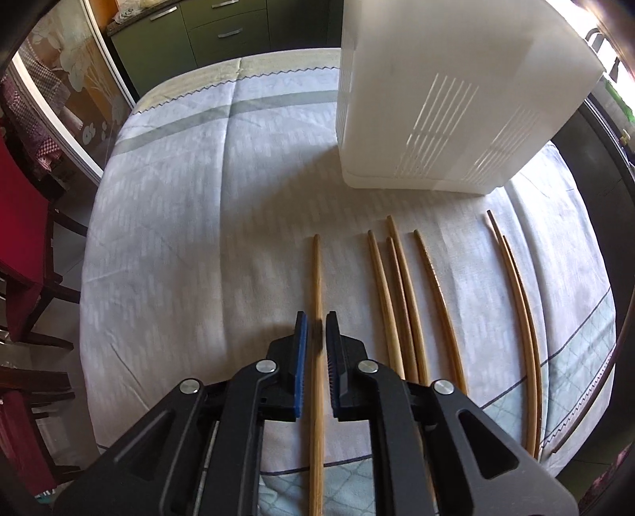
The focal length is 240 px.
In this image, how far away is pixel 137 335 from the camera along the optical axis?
0.12m

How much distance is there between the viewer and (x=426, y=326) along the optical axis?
0.13 m

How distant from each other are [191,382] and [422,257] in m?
0.14

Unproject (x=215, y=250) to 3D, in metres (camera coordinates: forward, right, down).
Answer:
(0.144, -0.063, -0.006)

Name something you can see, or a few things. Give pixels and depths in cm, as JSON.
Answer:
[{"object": "tablecloth", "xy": [206, 206], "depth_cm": 15.4}, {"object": "chopstick", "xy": [316, 286], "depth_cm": 13.6}]

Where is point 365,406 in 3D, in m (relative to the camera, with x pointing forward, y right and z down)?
(0.065, 0.016, 0.045)

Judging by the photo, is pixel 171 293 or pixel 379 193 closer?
pixel 171 293

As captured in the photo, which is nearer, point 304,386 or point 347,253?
point 304,386

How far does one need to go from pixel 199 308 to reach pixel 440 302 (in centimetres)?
14.5

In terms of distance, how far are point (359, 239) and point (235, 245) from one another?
0.252 ft

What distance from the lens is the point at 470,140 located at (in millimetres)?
103

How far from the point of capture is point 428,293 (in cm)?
13.7

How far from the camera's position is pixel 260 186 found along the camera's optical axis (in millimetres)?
159

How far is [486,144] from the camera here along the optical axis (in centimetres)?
10.3

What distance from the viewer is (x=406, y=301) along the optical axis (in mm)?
135

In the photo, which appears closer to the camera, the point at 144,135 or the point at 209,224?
the point at 209,224

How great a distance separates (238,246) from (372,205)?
0.09 m

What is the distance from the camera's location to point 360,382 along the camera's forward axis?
73 millimetres
